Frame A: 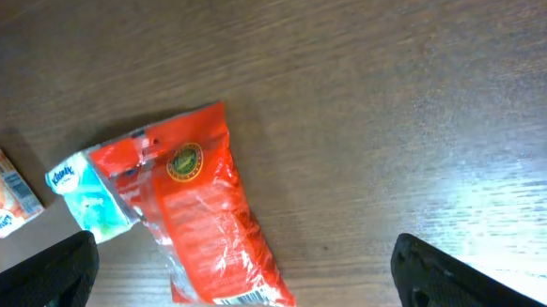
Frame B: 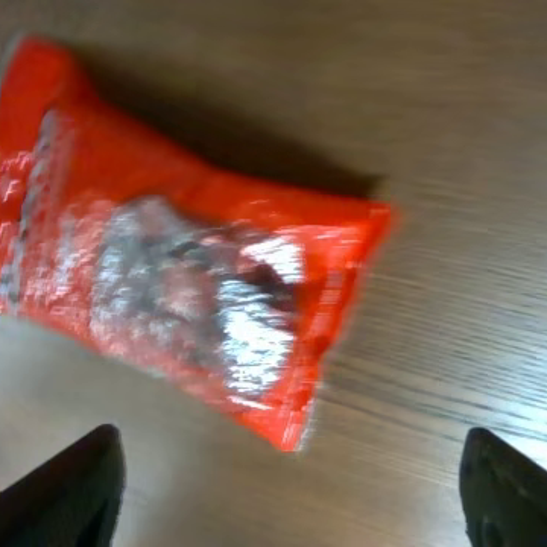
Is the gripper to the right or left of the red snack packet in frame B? right
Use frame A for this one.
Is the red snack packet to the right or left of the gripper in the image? left
